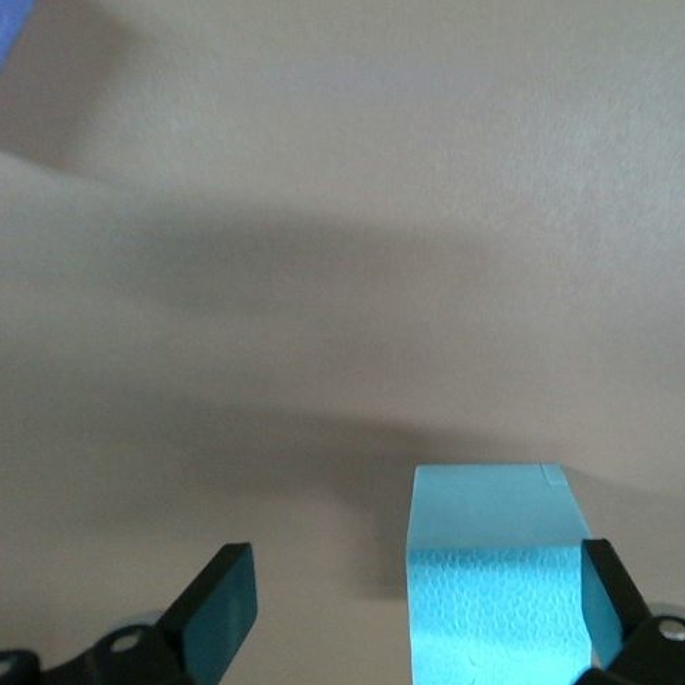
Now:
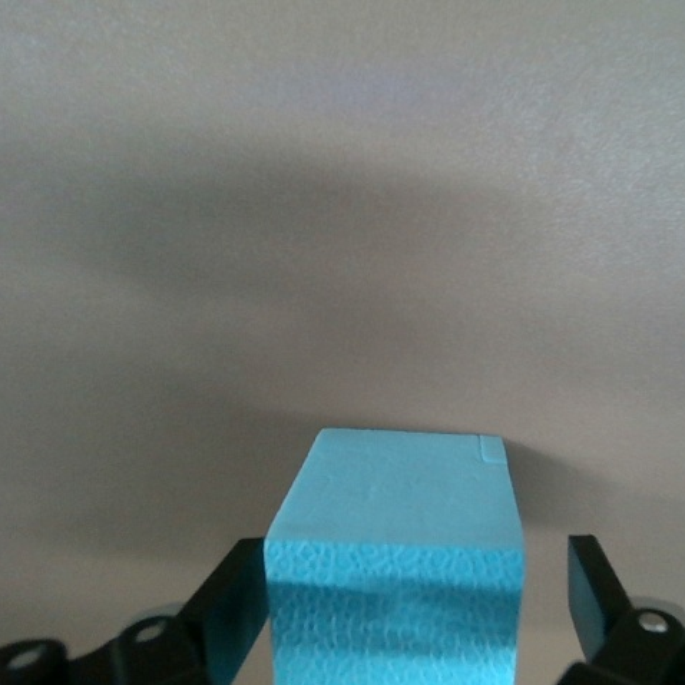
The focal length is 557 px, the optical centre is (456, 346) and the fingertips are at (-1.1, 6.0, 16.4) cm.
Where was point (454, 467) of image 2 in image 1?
[529, 490]
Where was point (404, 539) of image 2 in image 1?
[506, 545]
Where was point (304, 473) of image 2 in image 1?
[416, 501]
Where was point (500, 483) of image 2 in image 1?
[566, 500]
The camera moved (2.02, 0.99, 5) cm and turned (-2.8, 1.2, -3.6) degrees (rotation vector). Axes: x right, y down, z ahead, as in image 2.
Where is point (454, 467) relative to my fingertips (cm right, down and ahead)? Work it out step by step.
In image 1: (529, 490)
Lens distortion: small
With the camera's turn undone = (529, 490) rotated by (2.8, -1.2, 3.6) degrees = (508, 465)
Disparity in x = 508 - 454 = 54 px
Pixels from centre = 508 - 456 = 52 px
Depth = (focal length * move right - pixels from centre * move ahead) / disparity = (557 * 2.02 - 52 * 5) / 54 = (1125.14 - 260) / 54 = 865.14 / 54 = 16.0 cm
Right of the camera = (x - centre x) * depth / focal length = (454 - 456) * 16.0 / 557 = -0.1 cm
Down from the camera = (y - centre y) * depth / focal length = (467 - 346) * 16.0 / 557 = 3.5 cm
From the fingertips = (right, down, depth) - fingertips = (-0.1, 3.5, 16.0) - (-1.1, 6.0, 16.4) = (1.0, -2.5, -0.4) cm
Would the fingertips close on that exact spot? no
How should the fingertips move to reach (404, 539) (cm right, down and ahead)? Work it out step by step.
In image 1: (506, 545)
Lens distortion: small
With the camera's turn undone = (506, 545) rotated by (2.8, -1.2, 3.6) degrees = (482, 517)
Disparity in x = 482 - 404 = 78 px
Pixels from centre = 482 - 456 = 26 px
Depth = (focal length * move right - pixels from centre * move ahead) / disparity = (557 * 2.02 - 26 * 5) / 78 = (1125.14 - 130) / 78 = 995.14 / 78 = 12.8 cm
Right of the camera = (x - centre x) * depth / focal length = (404 - 456) * 12.8 / 557 = -1.2 cm
Down from the camera = (y - centre y) * depth / focal length = (539 - 346) * 12.8 / 557 = 4.4 cm
From the fingertips = (right, down, depth) - fingertips = (-1.2, 4.4, 12.8) - (-1.1, 6.0, 16.4) = (-0.1, -1.6, -3.6) cm
Would the fingertips close on that exact spot? no
